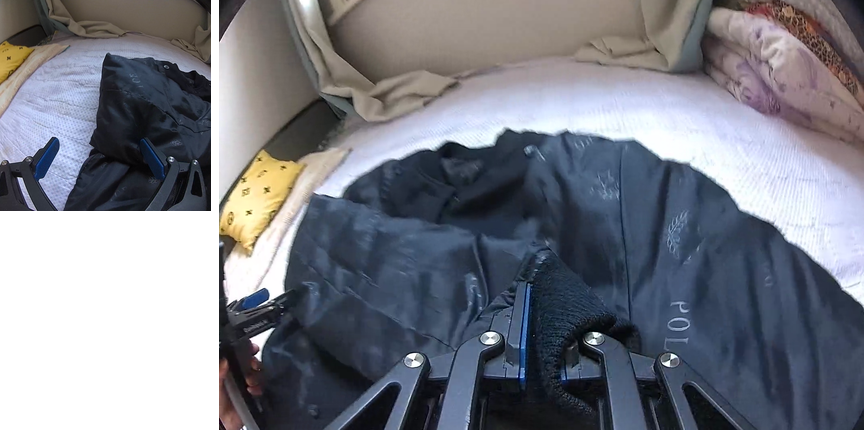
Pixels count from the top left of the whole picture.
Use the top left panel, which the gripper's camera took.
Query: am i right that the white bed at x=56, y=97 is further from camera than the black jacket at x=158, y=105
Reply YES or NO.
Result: YES.
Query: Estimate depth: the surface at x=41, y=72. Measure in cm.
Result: It's 31.5cm away.
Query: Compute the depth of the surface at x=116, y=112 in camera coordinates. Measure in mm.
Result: 115mm or so.
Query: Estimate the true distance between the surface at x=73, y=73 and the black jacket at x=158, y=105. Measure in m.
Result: I'd say 0.258m.
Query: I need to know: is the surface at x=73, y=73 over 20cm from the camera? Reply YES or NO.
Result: YES.
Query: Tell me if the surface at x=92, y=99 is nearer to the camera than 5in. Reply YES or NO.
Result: NO.
